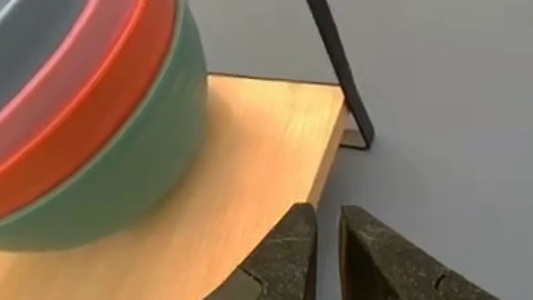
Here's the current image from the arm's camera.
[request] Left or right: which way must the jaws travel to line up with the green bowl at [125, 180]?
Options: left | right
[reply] left
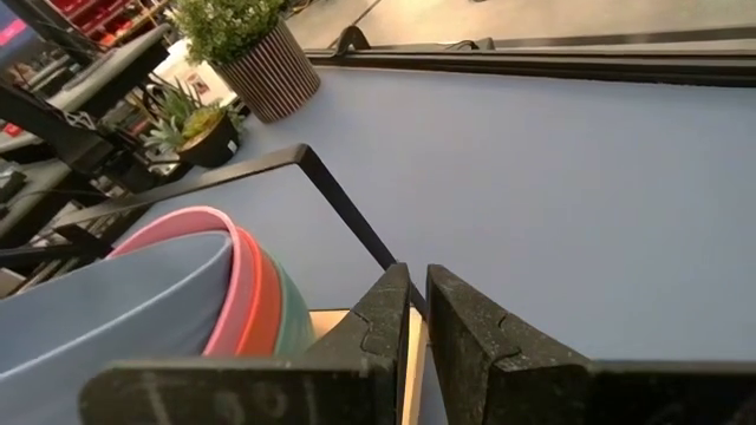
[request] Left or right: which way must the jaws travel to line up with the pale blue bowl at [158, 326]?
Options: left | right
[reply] left
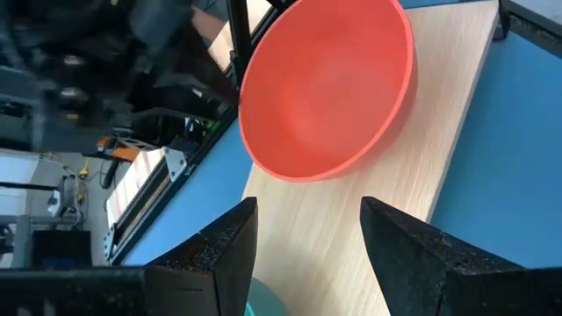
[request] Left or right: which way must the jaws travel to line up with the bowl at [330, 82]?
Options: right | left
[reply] right
